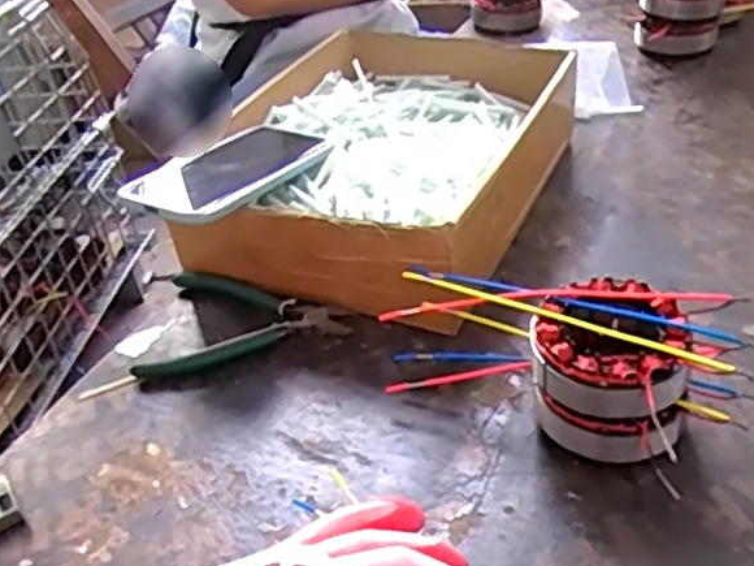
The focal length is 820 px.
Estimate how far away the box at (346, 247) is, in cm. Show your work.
Endpoints: (166, 224), (522, 224)
True size ≈ 29.9 cm
Size in the image = 522 − 166 = 356 px
Depth = focal length × true size ÷ size in the image = 820 × 29.9 ÷ 356 = 68.9 cm
